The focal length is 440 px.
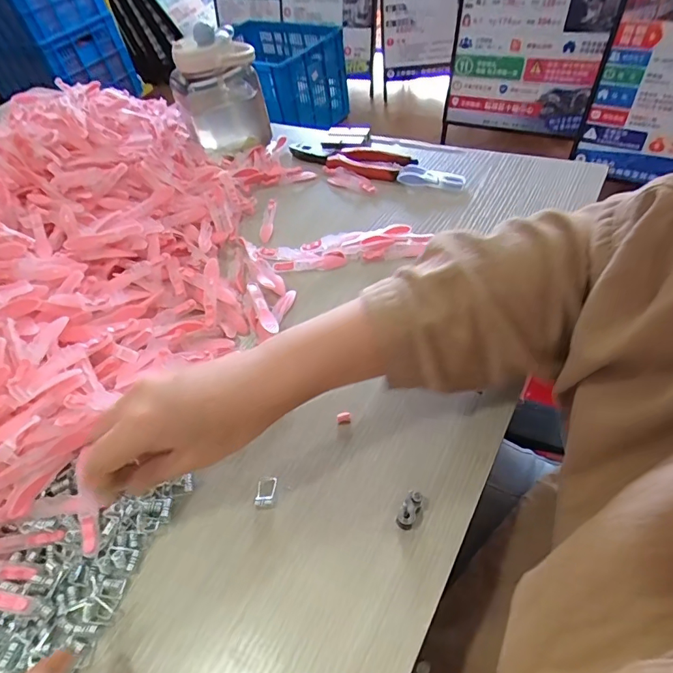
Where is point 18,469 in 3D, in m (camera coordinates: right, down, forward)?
(-0.233, 0.097, 0.323)

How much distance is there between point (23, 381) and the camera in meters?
0.36

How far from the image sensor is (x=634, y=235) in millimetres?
229

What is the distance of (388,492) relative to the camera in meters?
0.31

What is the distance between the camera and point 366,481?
0.32 metres

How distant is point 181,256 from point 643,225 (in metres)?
0.44

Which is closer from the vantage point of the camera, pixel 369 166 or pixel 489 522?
pixel 489 522

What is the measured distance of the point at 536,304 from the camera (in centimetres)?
26.7

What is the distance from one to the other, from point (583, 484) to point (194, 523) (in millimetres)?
267

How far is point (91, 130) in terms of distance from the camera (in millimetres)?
588

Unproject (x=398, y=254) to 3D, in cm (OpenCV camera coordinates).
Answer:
(6.6, -8.7, 46.6)

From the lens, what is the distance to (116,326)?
16.02 inches

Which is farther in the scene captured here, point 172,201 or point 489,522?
point 172,201

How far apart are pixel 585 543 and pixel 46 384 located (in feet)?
1.26

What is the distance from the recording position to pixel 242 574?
0.968 ft

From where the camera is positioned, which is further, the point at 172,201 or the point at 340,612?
the point at 172,201

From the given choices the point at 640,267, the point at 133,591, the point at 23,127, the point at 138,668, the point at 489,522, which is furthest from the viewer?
the point at 23,127

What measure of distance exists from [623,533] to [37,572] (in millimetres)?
356

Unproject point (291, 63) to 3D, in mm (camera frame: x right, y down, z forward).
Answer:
(-236, -1443, 2326)

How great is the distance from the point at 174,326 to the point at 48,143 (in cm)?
33.5

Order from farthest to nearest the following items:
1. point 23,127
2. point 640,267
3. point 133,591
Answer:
point 23,127 → point 133,591 → point 640,267

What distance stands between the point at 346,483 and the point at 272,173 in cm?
45.6

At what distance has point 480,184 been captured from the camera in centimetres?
52.9
